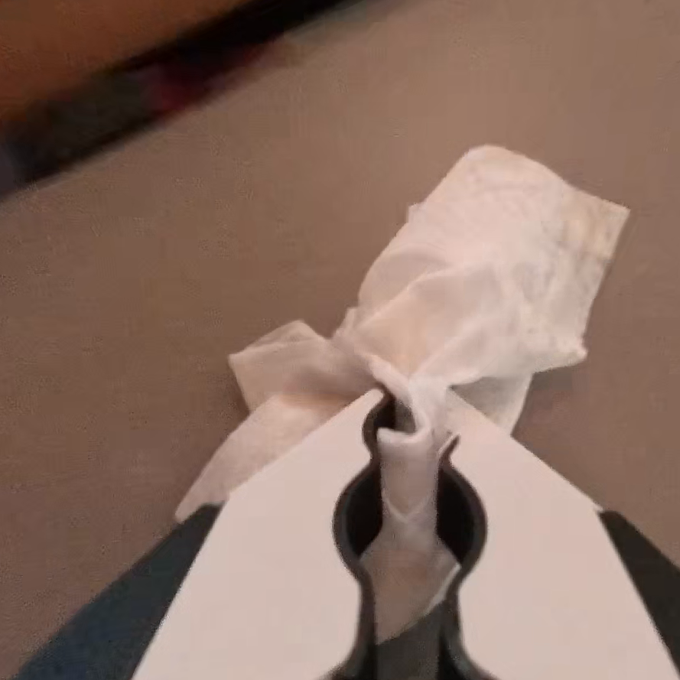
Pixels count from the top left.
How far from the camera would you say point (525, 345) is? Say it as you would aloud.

fifteen centimetres

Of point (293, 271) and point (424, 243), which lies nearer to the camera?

point (424, 243)

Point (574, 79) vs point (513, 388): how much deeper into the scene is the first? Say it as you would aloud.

three centimetres

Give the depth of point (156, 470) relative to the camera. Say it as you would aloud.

seventeen centimetres

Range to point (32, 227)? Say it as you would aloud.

twenty centimetres

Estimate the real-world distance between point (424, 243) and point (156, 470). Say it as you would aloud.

nine centimetres

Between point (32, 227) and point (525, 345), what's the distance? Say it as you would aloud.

fifteen centimetres

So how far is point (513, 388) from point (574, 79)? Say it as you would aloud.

nine centimetres

